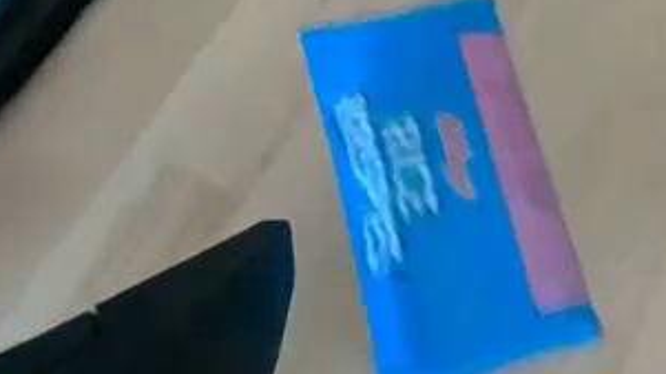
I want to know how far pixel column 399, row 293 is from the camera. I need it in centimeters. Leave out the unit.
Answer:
12.5
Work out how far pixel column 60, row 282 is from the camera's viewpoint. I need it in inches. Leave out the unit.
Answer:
10.5
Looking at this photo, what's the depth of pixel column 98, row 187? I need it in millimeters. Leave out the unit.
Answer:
274
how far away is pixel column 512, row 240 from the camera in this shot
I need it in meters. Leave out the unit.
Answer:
0.123
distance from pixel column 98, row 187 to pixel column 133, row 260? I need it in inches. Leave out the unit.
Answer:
1.2
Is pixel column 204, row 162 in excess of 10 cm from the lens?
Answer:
Yes
